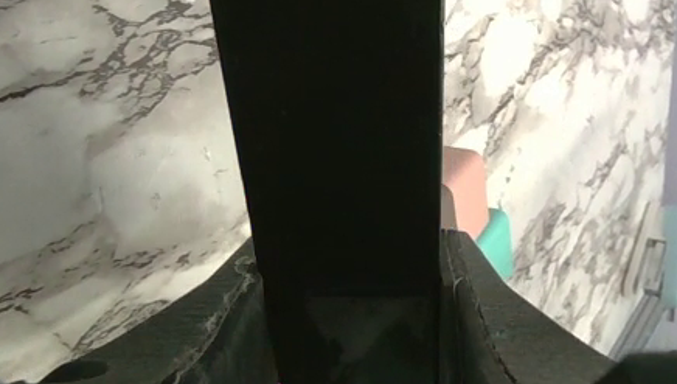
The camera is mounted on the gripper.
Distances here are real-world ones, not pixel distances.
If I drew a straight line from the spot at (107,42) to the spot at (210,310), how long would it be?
Between the spot at (107,42) and the spot at (210,310), the distance is 0.098m.
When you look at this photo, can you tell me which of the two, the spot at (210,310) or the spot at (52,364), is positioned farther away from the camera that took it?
Between the spot at (210,310) and the spot at (52,364), the more distant from the lens is the spot at (52,364).
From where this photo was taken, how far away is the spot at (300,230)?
The spot at (300,230) sits 0.109m from the camera.
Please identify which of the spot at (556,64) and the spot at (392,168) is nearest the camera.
The nearer to the camera, of the spot at (556,64) and the spot at (392,168), is the spot at (392,168).
